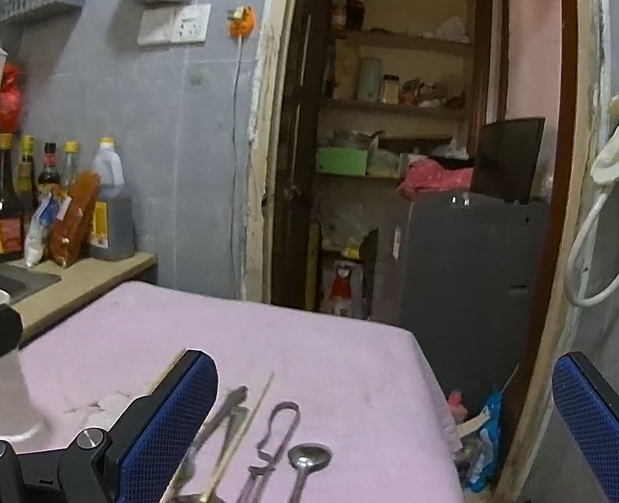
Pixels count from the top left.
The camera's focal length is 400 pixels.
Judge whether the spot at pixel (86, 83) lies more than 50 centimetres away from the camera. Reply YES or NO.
YES.
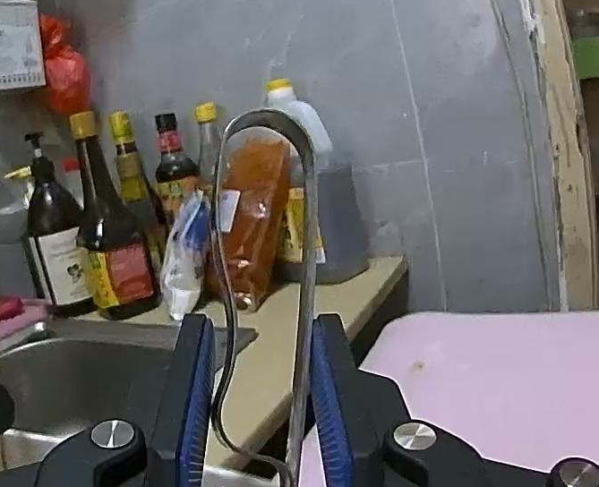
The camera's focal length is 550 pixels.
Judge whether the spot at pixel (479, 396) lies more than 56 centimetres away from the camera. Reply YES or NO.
NO.
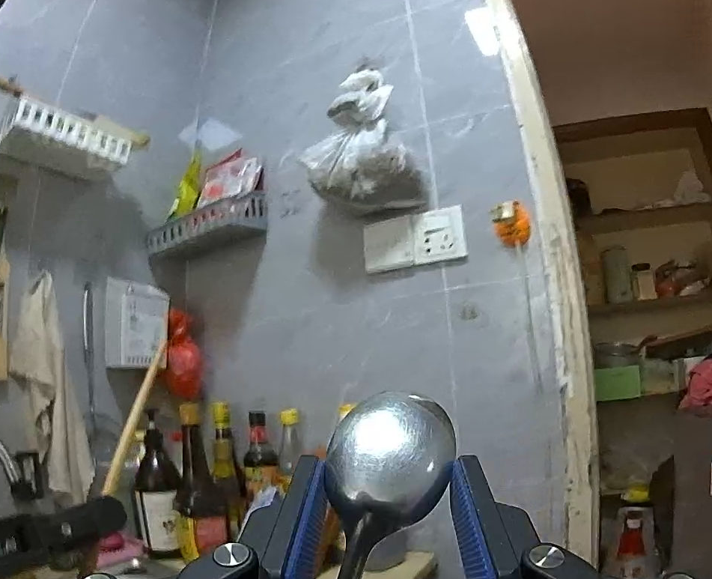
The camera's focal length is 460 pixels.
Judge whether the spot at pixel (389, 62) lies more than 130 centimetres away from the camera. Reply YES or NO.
NO.
